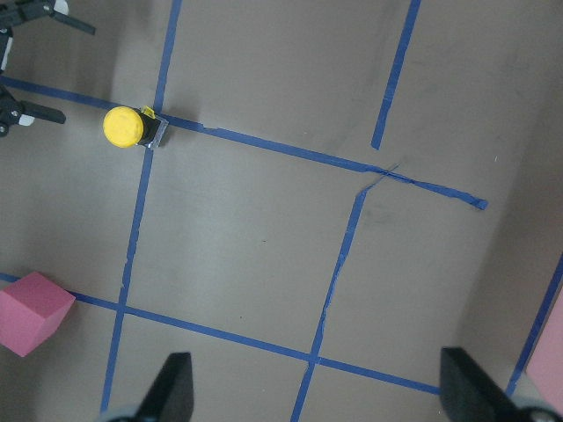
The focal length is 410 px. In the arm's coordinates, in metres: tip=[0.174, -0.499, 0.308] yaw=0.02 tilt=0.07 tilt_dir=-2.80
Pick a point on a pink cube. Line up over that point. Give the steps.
Pink cube: at (33, 303)
Going straight down, the gripper lands at: (313, 228)
Gap right in the picture ≈ -0.317 m
Gap up in the picture ≈ -0.076 m
Picture right, in the arm's axes = (cos(yaw), sin(yaw)) = (cos(0.02), sin(0.02)) = (1.000, 0.020)
Picture up, in the arm's axes = (-sin(yaw), cos(yaw)) = (-0.020, 1.000)
Move = gap right × picture right + gap up × picture up = -0.317 × (1.000, 0.020) + (-0.076) × (-0.020, 1.000) = (-0.315, -0.082) m
Target = tip + move = (0.174, -0.499) + (-0.315, -0.082) = (-0.141, -0.581) m
Distance to move = √((-0.315)² + (-0.082)²) = 0.325 m
Already lined up (within 0.02 m)? 0.325 ≥ 0.02, so no
